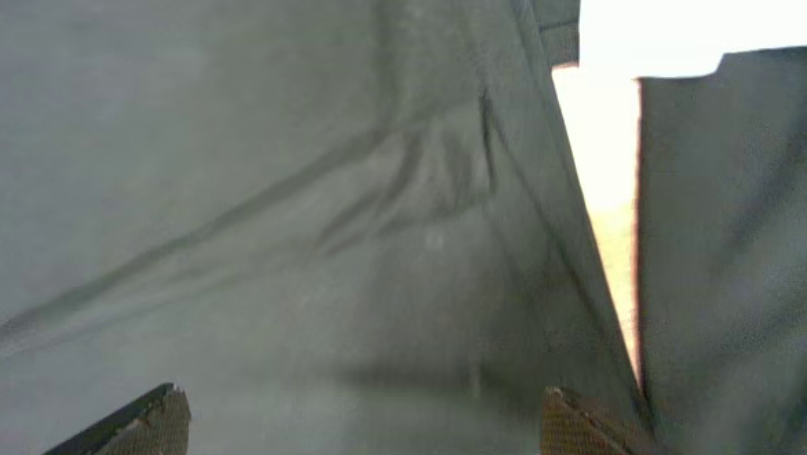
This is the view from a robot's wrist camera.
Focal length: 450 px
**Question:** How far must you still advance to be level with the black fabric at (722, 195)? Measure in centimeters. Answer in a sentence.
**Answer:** Projected onto the approach axis, the distance from the fingertips to the black fabric at (722, 195) comes to 7cm.

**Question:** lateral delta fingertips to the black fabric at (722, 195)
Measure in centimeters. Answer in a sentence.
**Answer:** The lateral shift required before the jaws line up with the black fabric at (722, 195) is 12cm right.

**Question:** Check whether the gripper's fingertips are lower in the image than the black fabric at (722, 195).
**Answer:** Yes.

